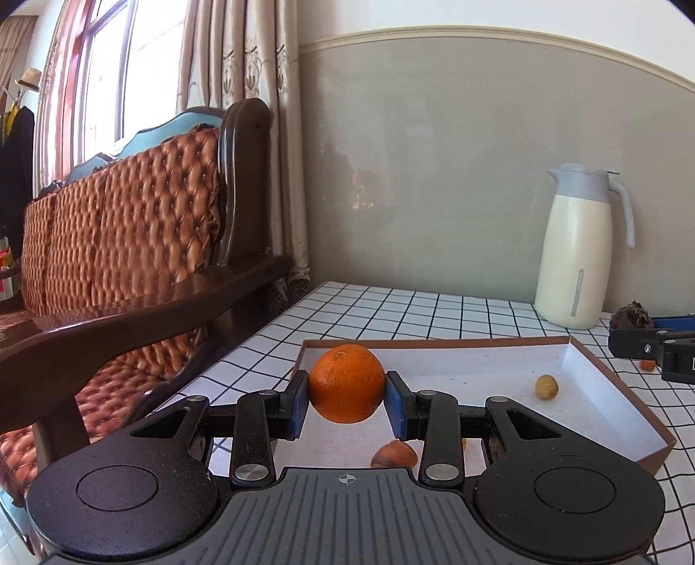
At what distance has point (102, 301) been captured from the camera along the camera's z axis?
70.3 centimetres

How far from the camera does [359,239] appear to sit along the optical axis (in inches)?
27.90

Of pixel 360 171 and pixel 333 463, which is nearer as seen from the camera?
pixel 333 463

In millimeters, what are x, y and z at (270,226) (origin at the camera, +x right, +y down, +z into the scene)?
(-170, -164, 696)

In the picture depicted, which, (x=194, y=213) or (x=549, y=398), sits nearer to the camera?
(x=549, y=398)

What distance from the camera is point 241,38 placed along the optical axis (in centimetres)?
55.6

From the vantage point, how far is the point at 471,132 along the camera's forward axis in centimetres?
55.3

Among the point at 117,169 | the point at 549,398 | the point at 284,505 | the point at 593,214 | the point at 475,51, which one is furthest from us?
the point at 117,169

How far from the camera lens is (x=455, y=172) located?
593 mm

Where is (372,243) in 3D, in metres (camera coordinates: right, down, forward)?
(0.054, -0.124, 0.701)

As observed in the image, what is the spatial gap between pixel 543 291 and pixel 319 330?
0.391m

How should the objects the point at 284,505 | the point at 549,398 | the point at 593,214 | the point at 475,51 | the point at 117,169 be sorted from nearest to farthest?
the point at 284,505 → the point at 549,398 → the point at 593,214 → the point at 475,51 → the point at 117,169

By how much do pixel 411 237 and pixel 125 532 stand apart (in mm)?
677

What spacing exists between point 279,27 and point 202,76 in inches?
8.77

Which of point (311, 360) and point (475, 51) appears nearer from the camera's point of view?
point (311, 360)

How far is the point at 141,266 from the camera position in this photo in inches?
24.79

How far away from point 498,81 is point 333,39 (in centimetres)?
37.6

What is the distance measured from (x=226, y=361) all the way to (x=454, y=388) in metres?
0.284

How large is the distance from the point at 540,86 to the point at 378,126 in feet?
1.189

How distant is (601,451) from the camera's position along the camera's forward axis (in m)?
0.055

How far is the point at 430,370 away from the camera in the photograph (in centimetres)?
35.9

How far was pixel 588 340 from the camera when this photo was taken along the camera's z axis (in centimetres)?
42.3

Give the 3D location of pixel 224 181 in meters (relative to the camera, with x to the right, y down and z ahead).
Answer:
(-0.235, -0.228, 0.567)
